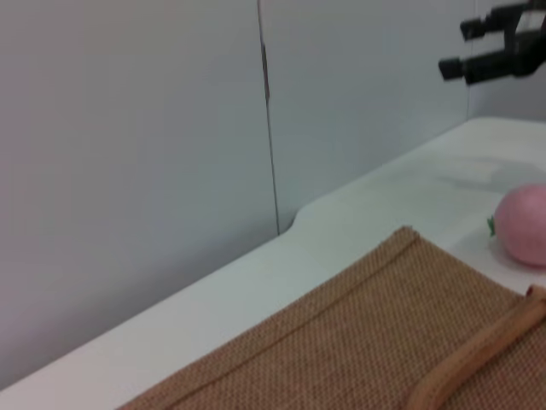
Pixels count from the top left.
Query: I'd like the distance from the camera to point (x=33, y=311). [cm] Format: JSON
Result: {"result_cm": 34.2}
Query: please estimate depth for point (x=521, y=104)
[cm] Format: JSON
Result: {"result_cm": 87.4}
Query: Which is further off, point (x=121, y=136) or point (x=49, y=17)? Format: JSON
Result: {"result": "point (x=121, y=136)"}
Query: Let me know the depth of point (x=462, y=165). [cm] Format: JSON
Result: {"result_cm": 57.8}
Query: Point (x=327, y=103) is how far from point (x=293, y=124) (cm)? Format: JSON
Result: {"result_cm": 5.1}
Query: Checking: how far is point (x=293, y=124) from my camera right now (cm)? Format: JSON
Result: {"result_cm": 47.8}
